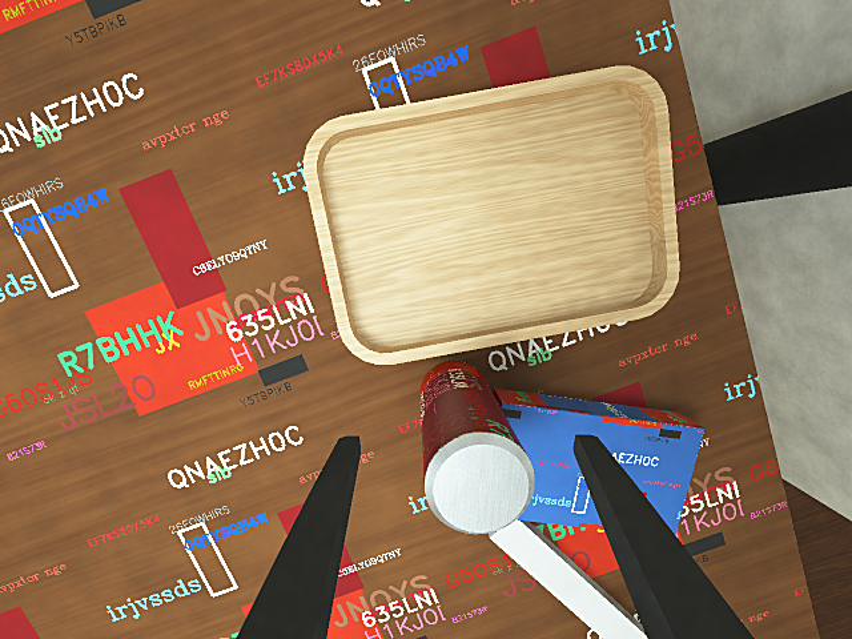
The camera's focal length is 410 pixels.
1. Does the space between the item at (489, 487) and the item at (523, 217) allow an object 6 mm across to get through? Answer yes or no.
Yes.
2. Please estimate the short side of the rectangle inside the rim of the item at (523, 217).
151 mm.
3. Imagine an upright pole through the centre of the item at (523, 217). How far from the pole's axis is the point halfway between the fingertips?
85 mm.
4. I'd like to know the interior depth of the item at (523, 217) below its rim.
18 mm.
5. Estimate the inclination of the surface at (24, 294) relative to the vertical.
90 degrees.
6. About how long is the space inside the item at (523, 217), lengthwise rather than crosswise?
226 mm.
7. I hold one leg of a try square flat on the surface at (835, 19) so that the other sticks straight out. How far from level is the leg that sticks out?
0 degrees.
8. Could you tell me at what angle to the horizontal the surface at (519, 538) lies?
0 degrees.
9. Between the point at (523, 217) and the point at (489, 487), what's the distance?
188 mm.
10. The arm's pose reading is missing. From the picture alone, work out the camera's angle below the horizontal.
80 degrees.
